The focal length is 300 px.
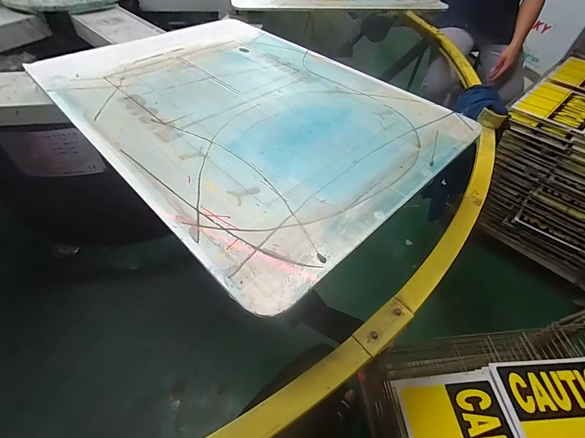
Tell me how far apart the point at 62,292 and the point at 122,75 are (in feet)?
3.708

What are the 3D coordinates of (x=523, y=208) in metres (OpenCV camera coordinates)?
(0.976, -0.043, 1.244)

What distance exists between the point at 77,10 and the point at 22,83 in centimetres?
42.1

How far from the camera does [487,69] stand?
56.42 inches

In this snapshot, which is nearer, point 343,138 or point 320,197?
point 320,197

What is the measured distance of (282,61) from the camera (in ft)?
2.521

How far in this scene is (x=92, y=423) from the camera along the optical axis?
3.955 ft

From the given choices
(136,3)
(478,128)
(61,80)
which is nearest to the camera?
(478,128)

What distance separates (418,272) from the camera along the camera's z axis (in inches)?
21.19

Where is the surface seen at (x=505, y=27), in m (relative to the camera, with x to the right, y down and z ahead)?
(0.980, -0.883, 1.367)

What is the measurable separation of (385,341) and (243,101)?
526 mm

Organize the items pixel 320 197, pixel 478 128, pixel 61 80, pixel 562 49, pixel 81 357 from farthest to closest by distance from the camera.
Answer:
pixel 562 49
pixel 81 357
pixel 61 80
pixel 478 128
pixel 320 197

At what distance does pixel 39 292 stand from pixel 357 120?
1503 mm

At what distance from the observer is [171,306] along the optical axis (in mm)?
1486

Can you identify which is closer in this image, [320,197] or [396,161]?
[320,197]

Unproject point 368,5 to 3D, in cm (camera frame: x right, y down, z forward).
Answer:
(28.9, -80.8, 112.9)

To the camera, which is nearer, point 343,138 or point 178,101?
point 343,138

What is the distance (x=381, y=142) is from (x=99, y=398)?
153.9cm

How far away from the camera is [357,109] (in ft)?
2.042

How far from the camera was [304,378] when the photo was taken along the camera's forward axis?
0.412 metres

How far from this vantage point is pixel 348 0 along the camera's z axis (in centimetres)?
111.0

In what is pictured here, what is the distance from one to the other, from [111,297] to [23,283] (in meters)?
0.333

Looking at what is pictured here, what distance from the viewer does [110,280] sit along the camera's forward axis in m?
1.433
